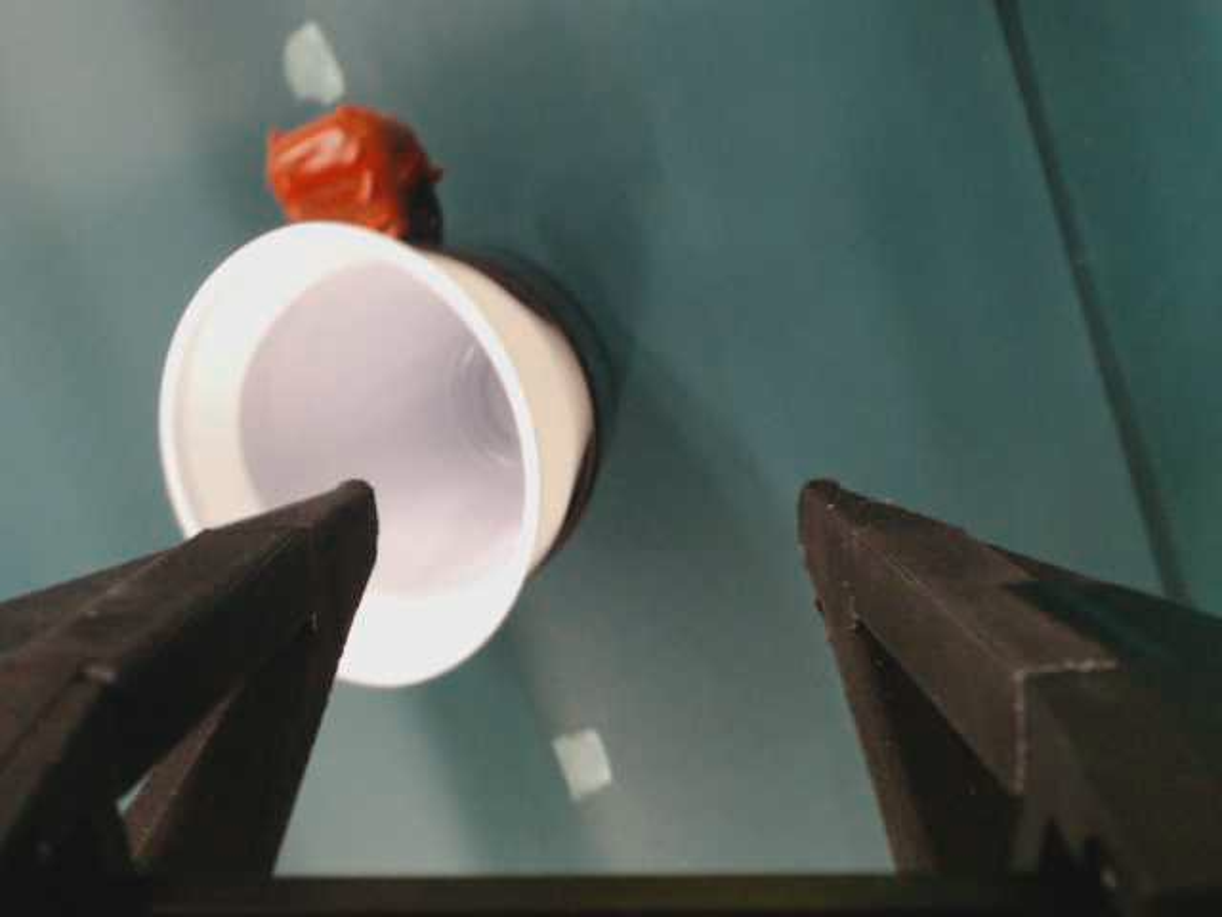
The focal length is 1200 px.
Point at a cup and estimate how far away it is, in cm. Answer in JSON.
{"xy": [337, 354], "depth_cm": 24.9}
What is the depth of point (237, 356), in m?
0.224
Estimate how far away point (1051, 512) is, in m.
0.292
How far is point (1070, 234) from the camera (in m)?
0.279
